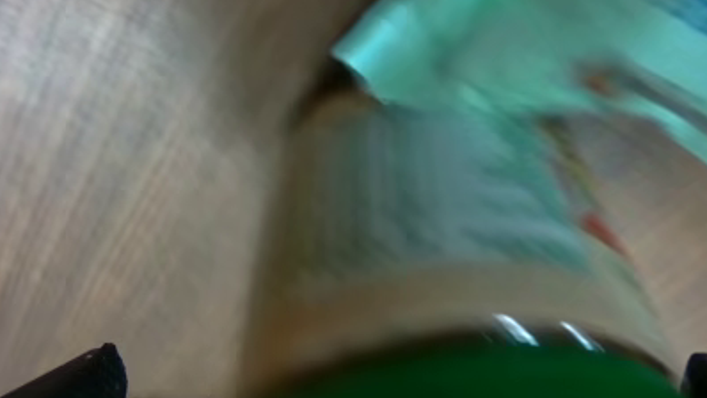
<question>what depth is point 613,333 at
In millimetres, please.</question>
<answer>It's about 72 millimetres away.</answer>
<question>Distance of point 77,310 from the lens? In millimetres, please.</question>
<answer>I'd say 165 millimetres.</answer>
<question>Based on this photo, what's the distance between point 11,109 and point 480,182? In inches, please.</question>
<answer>I'd say 3.7 inches.</answer>
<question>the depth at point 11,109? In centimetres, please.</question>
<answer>11.9 centimetres or so.</answer>
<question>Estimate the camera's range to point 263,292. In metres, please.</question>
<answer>It's roughly 0.090 metres from the lens.</answer>
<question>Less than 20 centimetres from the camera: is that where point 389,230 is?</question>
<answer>yes</answer>
